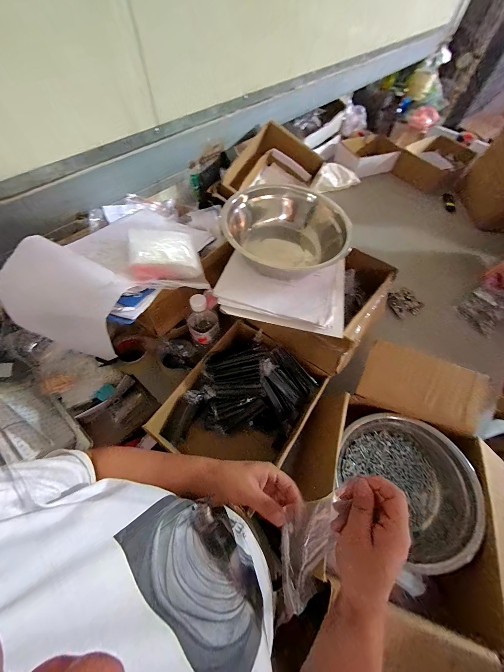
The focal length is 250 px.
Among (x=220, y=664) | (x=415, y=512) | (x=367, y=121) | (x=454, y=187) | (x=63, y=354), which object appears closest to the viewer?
(x=220, y=664)

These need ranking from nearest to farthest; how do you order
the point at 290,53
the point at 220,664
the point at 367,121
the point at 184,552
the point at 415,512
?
the point at 220,664
the point at 184,552
the point at 415,512
the point at 290,53
the point at 367,121

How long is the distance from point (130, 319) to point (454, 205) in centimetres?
138.7

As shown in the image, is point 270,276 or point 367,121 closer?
point 270,276

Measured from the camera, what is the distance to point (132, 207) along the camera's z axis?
0.616 m

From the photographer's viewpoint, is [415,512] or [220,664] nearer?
[220,664]

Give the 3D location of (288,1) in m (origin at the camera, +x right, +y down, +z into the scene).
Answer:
(0.092, -0.848, 0.629)

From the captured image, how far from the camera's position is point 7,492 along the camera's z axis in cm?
22.2

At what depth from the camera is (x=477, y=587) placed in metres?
0.387

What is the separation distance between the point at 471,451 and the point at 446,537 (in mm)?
160

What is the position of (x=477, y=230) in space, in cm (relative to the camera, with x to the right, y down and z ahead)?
(94.5, -44.1, 104.0)

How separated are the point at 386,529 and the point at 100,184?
2.494 feet

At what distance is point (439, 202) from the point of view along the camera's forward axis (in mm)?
1112

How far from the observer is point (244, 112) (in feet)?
2.292

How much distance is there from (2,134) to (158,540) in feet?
2.474

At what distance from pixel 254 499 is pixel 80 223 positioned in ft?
2.141

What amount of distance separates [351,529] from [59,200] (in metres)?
0.736

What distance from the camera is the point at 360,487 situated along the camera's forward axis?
28.4cm

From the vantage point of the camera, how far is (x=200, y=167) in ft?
2.290

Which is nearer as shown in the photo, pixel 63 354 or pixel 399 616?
pixel 399 616

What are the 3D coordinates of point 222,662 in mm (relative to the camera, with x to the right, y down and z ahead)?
(-24, 264, 201)

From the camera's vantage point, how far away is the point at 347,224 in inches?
19.52

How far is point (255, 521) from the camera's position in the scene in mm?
546
